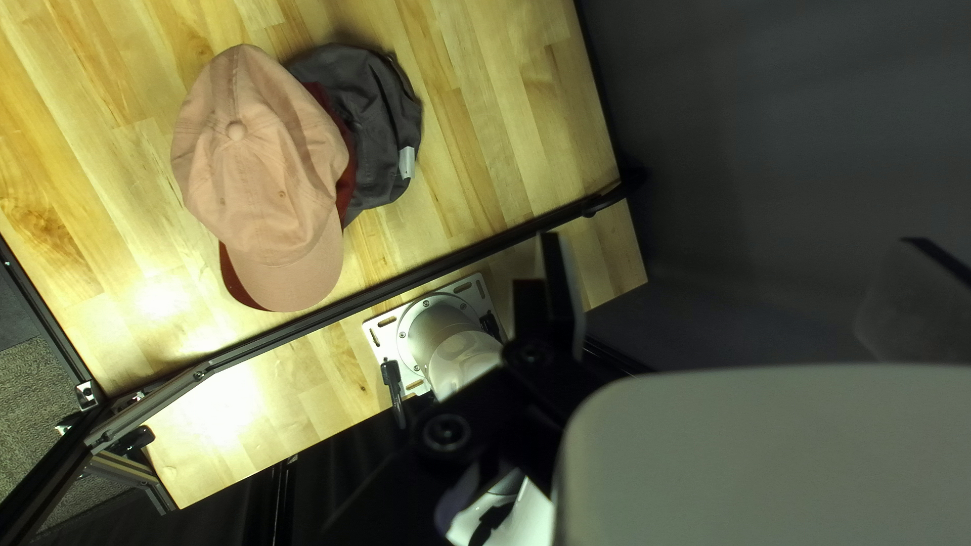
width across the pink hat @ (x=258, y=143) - 6.6 inches
